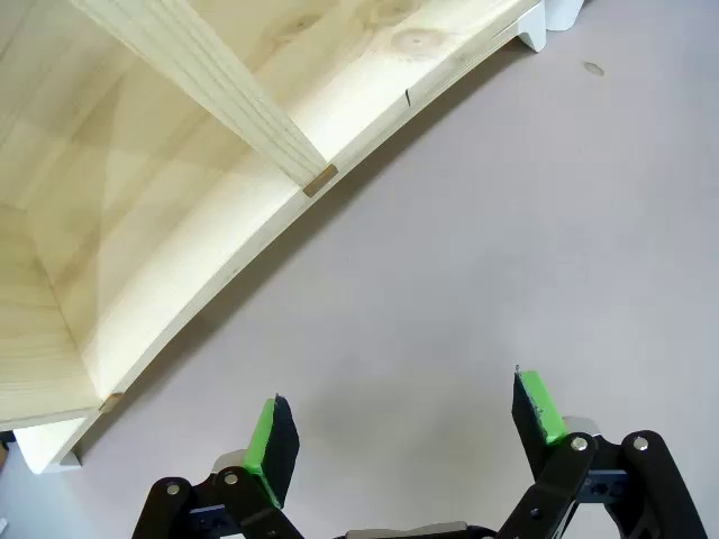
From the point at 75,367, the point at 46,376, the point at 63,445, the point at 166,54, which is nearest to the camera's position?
the point at 166,54

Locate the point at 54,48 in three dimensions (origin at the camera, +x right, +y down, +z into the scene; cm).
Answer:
(-19.5, -14.5, 17.7)

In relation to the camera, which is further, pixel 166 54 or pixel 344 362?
pixel 344 362

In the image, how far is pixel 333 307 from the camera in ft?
0.84

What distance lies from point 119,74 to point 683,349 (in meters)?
0.43

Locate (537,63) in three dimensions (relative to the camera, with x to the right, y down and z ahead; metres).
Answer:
(0.126, -0.149, 0.241)

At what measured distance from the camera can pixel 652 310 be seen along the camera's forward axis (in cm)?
21.1

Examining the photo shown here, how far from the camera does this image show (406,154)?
256mm

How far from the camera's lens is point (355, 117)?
19.2 cm

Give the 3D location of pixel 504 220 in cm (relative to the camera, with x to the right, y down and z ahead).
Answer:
(9.0, -3.4, 23.8)

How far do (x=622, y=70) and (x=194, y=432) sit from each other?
16.39 inches

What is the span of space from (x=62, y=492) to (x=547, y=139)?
549 millimetres

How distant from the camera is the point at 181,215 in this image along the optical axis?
21.1 centimetres

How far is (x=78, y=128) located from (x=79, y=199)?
60 millimetres

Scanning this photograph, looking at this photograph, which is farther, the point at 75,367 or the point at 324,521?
the point at 324,521

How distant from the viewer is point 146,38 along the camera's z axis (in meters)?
0.08

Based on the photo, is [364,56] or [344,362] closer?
[364,56]

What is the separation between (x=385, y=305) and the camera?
25.0cm

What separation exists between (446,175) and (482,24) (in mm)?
98

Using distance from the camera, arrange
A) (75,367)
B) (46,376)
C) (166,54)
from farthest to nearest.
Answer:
(75,367)
(46,376)
(166,54)

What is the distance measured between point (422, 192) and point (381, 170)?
3.1 cm

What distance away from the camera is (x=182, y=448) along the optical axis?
0.27 metres

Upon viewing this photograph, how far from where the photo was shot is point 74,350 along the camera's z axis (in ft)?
0.72
